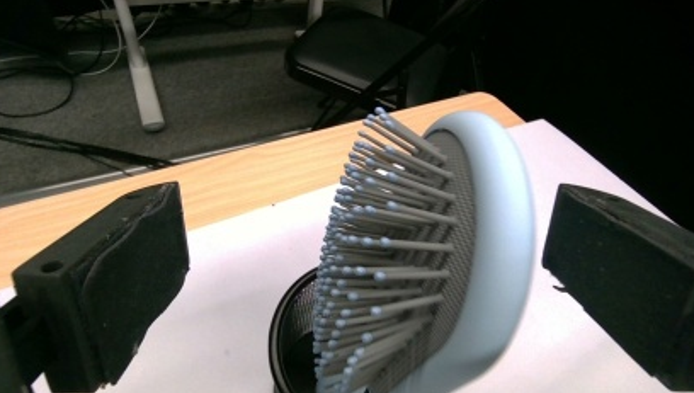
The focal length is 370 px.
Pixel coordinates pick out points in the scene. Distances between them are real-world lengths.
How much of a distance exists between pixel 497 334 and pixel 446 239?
21mm

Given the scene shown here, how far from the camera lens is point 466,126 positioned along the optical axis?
8.5 centimetres

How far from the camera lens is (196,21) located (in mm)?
1731

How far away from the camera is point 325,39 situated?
97.0cm

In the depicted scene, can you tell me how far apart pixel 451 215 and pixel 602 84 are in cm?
109.6

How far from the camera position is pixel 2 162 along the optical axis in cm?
108.2

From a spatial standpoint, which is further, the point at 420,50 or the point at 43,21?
the point at 43,21

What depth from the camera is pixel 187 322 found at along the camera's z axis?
0.264 m

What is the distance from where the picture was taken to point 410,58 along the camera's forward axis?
0.747 meters

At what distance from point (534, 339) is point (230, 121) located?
125.3 cm

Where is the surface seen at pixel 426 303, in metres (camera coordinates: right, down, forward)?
(0.017, 0.023, 0.080)

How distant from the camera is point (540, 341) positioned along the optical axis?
0.977ft

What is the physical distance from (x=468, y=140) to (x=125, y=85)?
1599mm

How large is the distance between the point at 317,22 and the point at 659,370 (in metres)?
1.098

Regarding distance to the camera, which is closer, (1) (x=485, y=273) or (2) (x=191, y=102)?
(1) (x=485, y=273)

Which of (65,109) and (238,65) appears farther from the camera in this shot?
(238,65)

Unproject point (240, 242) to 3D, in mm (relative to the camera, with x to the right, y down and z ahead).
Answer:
(-90, 39, 312)

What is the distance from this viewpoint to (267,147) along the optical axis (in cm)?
41.7

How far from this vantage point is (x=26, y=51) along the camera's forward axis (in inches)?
51.84

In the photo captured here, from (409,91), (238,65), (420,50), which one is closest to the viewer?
(420,50)

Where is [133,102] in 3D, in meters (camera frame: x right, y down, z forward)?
(-0.775, -0.340, 1.320)

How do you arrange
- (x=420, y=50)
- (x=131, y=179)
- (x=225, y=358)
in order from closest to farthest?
(x=225, y=358), (x=131, y=179), (x=420, y=50)

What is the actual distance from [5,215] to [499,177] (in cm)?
40.5
